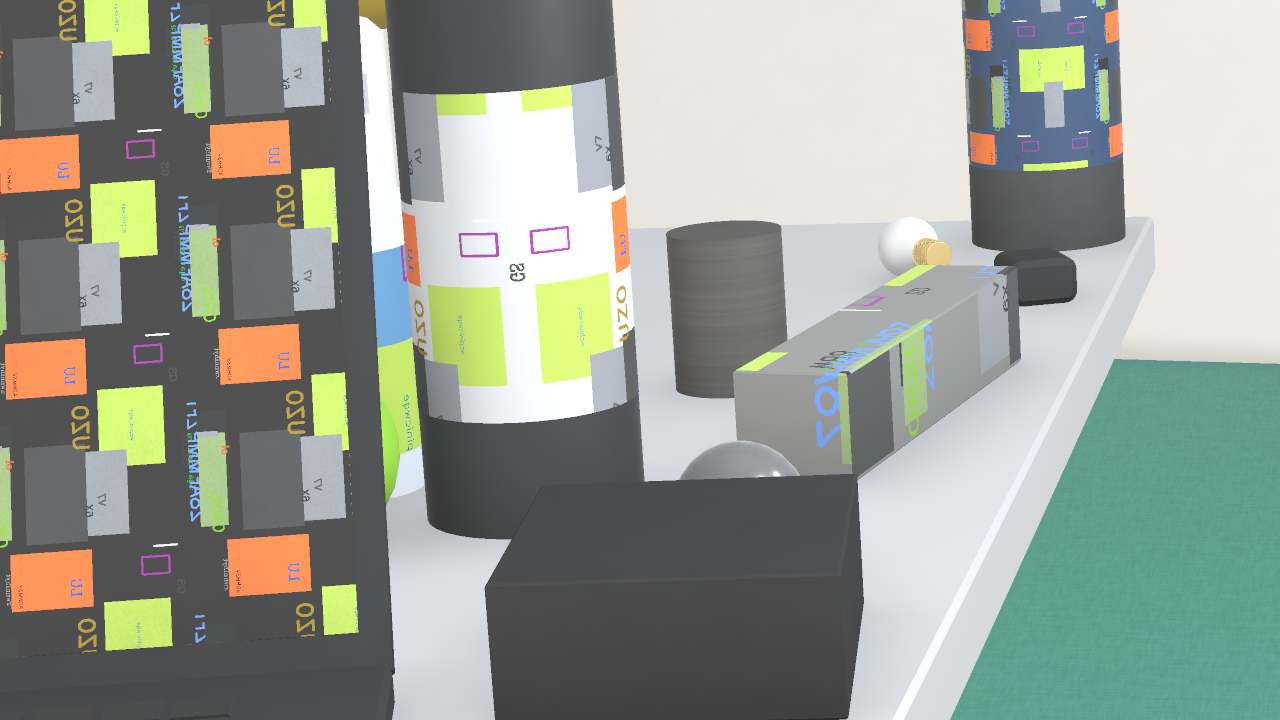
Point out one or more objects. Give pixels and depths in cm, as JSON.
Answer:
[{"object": "bulb", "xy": [911, 246], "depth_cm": 141.2}]

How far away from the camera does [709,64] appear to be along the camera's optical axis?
15.812ft

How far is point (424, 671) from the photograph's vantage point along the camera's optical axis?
2.878 feet

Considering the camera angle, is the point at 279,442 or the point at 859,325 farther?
the point at 859,325

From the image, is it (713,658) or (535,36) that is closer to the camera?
(713,658)

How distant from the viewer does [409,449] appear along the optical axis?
1084 millimetres

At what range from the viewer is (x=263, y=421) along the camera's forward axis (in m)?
0.861

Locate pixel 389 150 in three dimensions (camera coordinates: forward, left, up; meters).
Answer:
(1.281, 0.106, 0.089)

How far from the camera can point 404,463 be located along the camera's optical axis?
3.553 ft

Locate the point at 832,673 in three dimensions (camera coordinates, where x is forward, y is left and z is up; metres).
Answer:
(0.807, -0.051, -0.084)

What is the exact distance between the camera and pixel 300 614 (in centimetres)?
84.8

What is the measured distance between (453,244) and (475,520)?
94mm

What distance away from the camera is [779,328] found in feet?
3.967

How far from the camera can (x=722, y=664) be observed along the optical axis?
810mm

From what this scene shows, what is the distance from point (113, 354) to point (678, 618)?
0.604 feet

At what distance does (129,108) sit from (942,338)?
0.375m

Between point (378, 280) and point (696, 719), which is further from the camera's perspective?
point (378, 280)

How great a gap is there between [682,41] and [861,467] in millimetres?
3807
